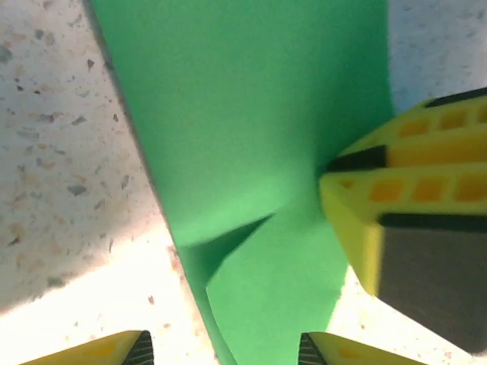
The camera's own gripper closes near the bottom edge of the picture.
Robot, how far are your fingertips from the green paper at [263, 307] (inches)?

2 inches

Move the end effector until it points at the green sheet at [252, 68] — how far in each direction, sideways and vertical (inches)?

Right 0 inches, up 2 inches

Report the distance the green sheet at [252, 68] lies ahead of the fingertips along the gripper's heading. (Unit: inches)

2 inches

